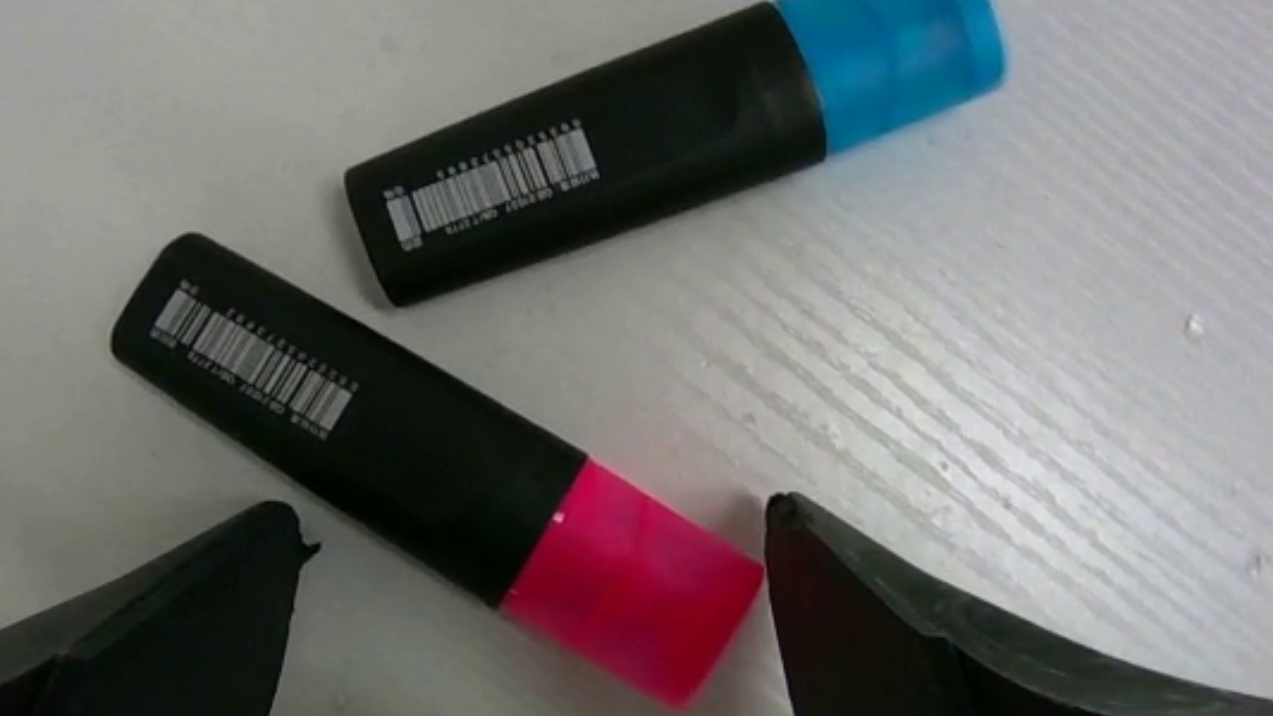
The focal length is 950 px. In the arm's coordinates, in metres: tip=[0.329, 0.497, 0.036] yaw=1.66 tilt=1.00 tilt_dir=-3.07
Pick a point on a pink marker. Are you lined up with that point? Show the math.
Pink marker: at (428, 464)
Spot straight below the gripper: (530, 520)
Offset right in the picture ≈ -0.015 m
Offset up in the picture ≈ 0.008 m
Picture right, in the arm's axes = (cos(yaw), sin(yaw)) = (cos(1.66), sin(1.66)) = (-0.089, 0.996)
Picture up, in the arm's axes = (-sin(yaw), cos(yaw)) = (-0.996, -0.089)
Move = offset right × picture right + offset up × picture up = -0.015 × (-0.089, 0.996) + 0.008 × (-0.996, -0.089) = (-0.007, -0.016) m
Target = tip + move = (0.329, 0.497) + (-0.007, -0.016) = (0.322, 0.481) m
Distance to move = √((-0.007)² + (-0.016)²) = 0.017 m
Lined up (within 0.02 m)? 0.017 < 0.02, so yes
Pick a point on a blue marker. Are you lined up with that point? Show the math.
Blue marker: at (667, 115)
Spot straight below the gripper: (530, 520)
Offset right in the picture ≈ 0.020 m
Offset up in the picture ≈ 0.059 m
Picture right, in the arm's axes = (cos(yaw), sin(yaw)) = (cos(1.66), sin(1.66)) = (-0.089, 0.996)
Picture up, in the arm's axes = (-sin(yaw), cos(yaw)) = (-0.996, -0.089)
Move = offset right × picture right + offset up × picture up = 0.020 × (-0.089, 0.996) + 0.059 × (-0.996, -0.089) = (-0.061, 0.015) m
Target = tip + move = (0.329, 0.497) + (-0.061, 0.015) = (0.268, 0.512) m
Distance to move = √((-0.061)² + 0.015²) = 0.063 m
Lined up (within 0.02 m)? 0.063 ≥ 0.02, so no
